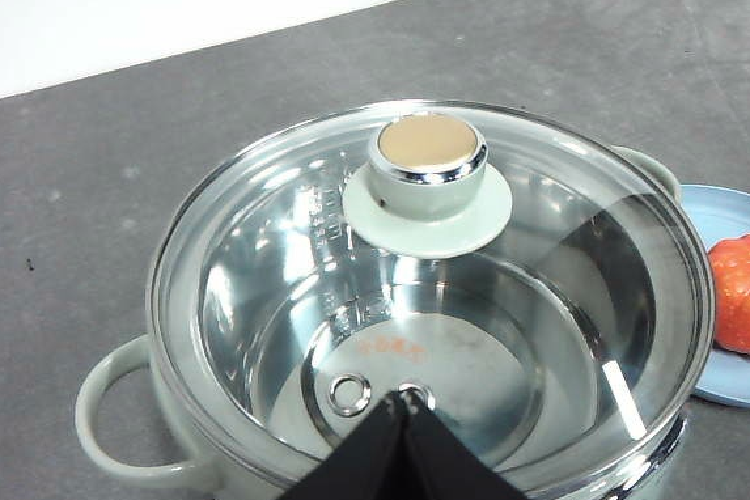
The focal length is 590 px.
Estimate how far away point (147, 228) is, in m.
0.494
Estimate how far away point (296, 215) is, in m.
0.327
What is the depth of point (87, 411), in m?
0.235
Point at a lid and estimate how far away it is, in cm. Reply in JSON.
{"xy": [555, 342], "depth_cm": 34.1}
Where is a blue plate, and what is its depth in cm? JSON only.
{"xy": [736, 380], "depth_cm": 37.7}
